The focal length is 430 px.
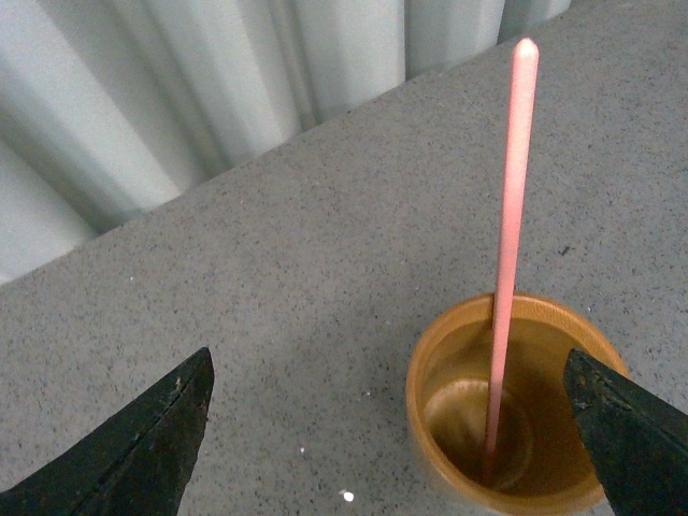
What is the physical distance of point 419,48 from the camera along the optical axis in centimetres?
48.6

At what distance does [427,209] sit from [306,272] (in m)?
0.11

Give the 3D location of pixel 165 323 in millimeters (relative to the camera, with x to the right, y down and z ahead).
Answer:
(-140, 47, 333)

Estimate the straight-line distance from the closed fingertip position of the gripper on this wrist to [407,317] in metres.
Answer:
0.22

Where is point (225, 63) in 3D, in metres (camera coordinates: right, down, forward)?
(-0.097, -0.163, 0.347)

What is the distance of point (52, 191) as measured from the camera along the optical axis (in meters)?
0.36

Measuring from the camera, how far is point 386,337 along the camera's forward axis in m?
0.31

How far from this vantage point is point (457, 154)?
383 millimetres

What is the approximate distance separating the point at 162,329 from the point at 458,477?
0.26 m

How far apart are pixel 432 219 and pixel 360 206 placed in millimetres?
62

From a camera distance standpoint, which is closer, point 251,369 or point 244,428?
point 244,428

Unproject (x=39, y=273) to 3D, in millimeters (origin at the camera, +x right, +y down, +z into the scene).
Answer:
(-267, 9, 370)

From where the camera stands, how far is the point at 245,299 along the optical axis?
1.100ft

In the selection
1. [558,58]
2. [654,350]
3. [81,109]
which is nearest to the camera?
[654,350]

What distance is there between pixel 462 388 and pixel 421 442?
0.12m

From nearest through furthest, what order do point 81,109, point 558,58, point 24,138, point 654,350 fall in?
point 654,350 < point 81,109 < point 24,138 < point 558,58

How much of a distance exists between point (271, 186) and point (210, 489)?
0.807ft

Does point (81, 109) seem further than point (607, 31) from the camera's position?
No

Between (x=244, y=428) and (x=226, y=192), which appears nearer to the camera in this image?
(x=244, y=428)

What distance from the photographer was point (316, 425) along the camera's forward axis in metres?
0.28

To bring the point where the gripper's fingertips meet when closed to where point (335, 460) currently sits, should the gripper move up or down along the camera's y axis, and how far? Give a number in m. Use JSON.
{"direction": "down", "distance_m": 0.103}

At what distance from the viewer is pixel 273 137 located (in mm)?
410

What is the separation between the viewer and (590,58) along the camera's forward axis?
16.61 inches

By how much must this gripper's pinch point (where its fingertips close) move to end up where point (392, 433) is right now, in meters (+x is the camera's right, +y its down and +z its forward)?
(0.023, 0.088, 0.175)

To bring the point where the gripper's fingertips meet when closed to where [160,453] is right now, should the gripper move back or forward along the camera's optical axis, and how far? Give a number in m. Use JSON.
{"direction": "back", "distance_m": 0.022}

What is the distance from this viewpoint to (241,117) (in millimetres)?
393

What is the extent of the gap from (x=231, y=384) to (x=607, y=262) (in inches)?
11.39
